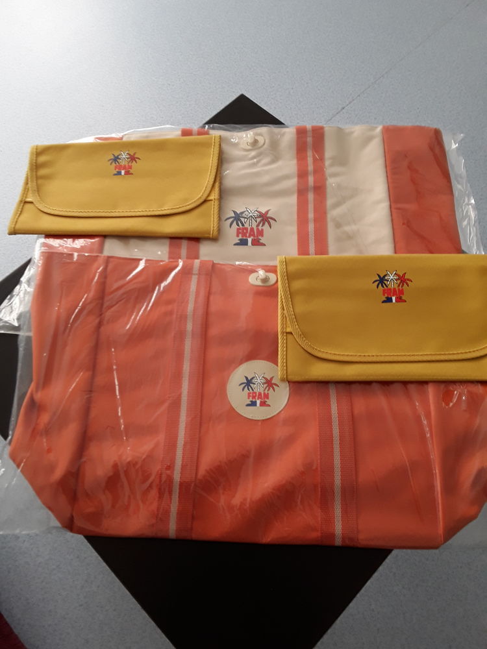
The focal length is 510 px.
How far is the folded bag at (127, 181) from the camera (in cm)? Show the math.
Edge pixels: (22, 186), (219, 186)
Real size ≈ 25.2 cm
Apparent size = 219 − 22 = 197 px
Depth = focal length × real size / apparent size = 510 × 25.2 / 197 = 65.2 cm
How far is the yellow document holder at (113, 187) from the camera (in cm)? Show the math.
Edge pixels: (22, 185), (220, 189)
Real size ≈ 25.3 cm
Apparent size = √((220 − 22)² + (189 − 185)²) = 198 px
Depth = focal length × real size / apparent size = 510 × 25.3 / 198 = 65.2 cm
